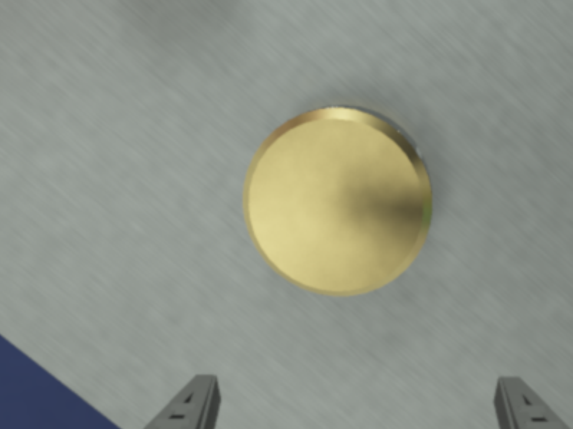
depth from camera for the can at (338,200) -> Around 10.4 inches.
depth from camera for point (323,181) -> Around 10.4 inches.
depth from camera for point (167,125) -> Around 12.2 inches.
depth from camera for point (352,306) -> Around 12.2 inches.
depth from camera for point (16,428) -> Around 56.8 inches.
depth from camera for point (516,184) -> Around 11.0 inches.
